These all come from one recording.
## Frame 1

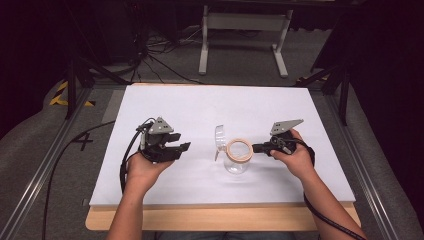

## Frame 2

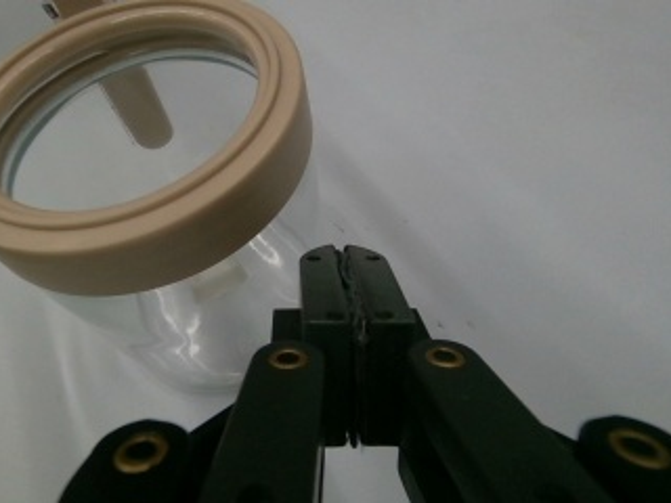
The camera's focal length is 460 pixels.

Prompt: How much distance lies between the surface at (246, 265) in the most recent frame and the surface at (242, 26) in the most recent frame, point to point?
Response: about 9.2 centimeters

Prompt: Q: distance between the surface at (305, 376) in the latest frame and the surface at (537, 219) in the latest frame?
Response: about 14.6 centimeters

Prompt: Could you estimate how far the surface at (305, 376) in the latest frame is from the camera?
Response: about 6.6 centimeters

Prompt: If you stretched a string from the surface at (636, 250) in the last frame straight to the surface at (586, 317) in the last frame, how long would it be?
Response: about 3.6 centimeters

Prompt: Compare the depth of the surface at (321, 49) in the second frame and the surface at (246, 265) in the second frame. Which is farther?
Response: the surface at (321, 49) in the second frame

